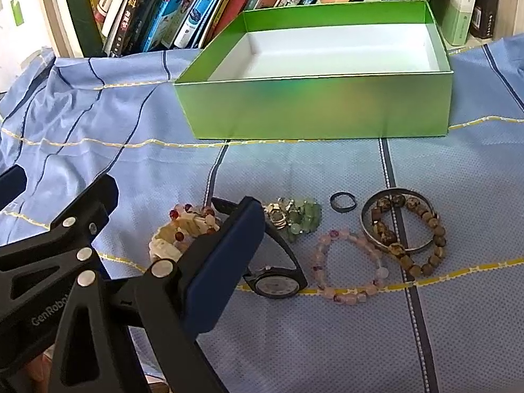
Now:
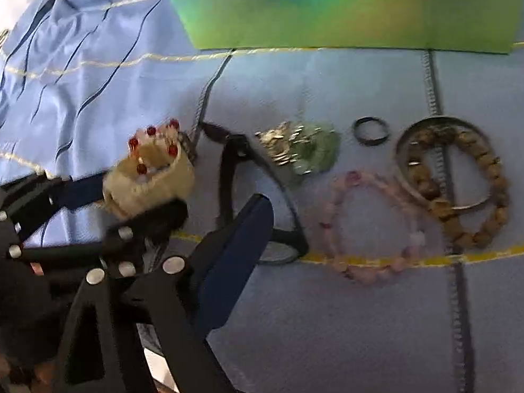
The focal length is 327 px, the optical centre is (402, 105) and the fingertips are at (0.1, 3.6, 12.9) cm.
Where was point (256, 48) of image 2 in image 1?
[247, 140]
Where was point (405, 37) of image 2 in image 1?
[364, 130]
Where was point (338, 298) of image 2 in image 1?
[329, 317]
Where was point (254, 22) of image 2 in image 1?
[244, 119]
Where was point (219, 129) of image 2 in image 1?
[229, 204]
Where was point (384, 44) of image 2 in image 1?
[348, 136]
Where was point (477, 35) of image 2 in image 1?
[419, 124]
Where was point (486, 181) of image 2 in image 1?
[428, 230]
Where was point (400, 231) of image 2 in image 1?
[370, 268]
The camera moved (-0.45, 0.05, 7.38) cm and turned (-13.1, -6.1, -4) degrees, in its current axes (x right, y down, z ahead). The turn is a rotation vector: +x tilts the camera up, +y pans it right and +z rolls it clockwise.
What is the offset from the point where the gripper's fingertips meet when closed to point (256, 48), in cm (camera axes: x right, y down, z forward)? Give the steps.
Same point in image 1: (247, 140)
Lens distortion: too large to triangulate
Depth ~ 24.7 cm
Right of the camera ~ -12.0 cm
Down from the camera ~ -4.7 cm
Offset = (right, down, depth) - fingertips = (-12.0, -4.7, 24.7) - (0.1, 3.6, 12.9) = (-12.1, -8.3, 11.8) cm
Between the fingers? no
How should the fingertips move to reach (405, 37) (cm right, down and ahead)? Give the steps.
Same point in image 1: (364, 130)
Lens distortion: too large to triangulate
Depth ~ 23.1 cm
Right of the camera = (x - centre x) * depth / focal length = (405 - 402) * 23.1 / 327 = 0.2 cm
Down from the camera = (y - centre y) * depth / focal length = (37 - 105) * 23.1 / 327 = -4.8 cm
Offset = (right, down, depth) - fingertips = (0.2, -4.8, 23.1) - (0.1, 3.6, 12.9) = (0.1, -8.4, 10.2) cm
Between the fingers? no
